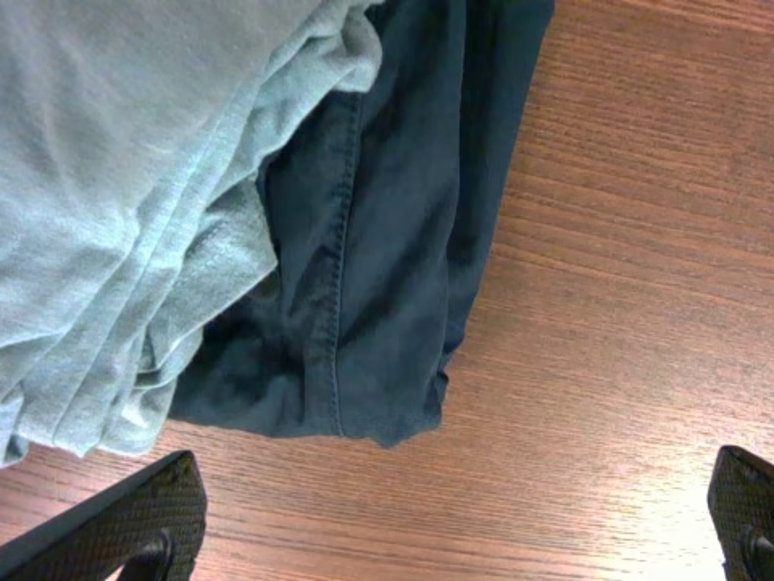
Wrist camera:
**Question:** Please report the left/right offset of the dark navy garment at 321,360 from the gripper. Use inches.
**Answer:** left by 1.9 inches

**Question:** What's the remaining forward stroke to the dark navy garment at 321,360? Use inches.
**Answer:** about 3.3 inches

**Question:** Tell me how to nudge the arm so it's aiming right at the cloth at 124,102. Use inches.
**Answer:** left by 3.0 inches, up by 2.3 inches

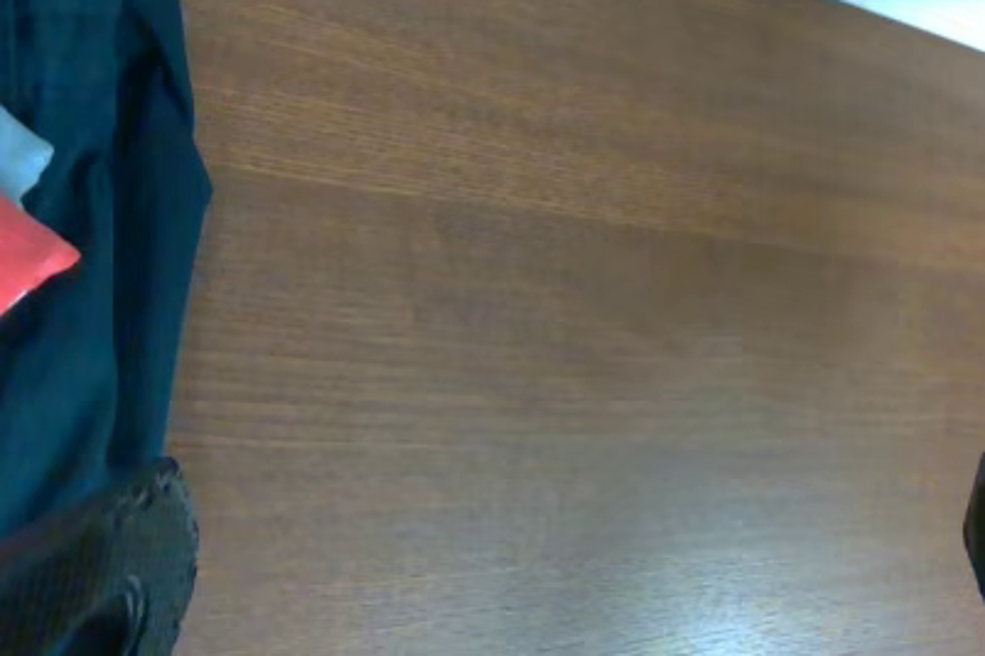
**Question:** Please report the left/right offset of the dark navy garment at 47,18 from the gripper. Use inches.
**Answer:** left by 6.2 inches

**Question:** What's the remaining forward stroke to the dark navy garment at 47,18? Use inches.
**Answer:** about 6.4 inches

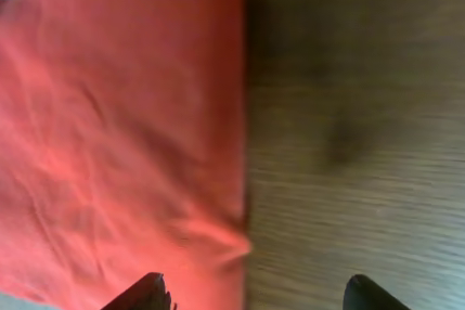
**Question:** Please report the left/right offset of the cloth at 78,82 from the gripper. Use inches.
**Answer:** left by 2.9 inches

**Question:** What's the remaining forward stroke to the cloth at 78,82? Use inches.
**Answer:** about 2.9 inches

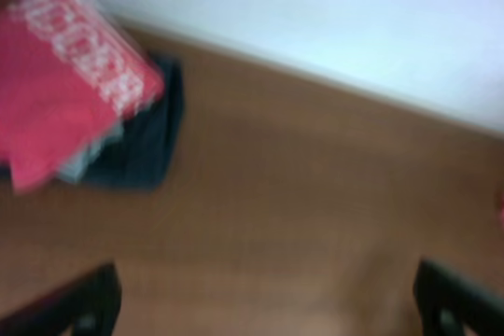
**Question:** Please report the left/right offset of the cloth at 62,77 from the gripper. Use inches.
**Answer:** left by 9.9 inches

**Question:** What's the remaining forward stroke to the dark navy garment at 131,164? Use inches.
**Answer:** about 12.4 inches

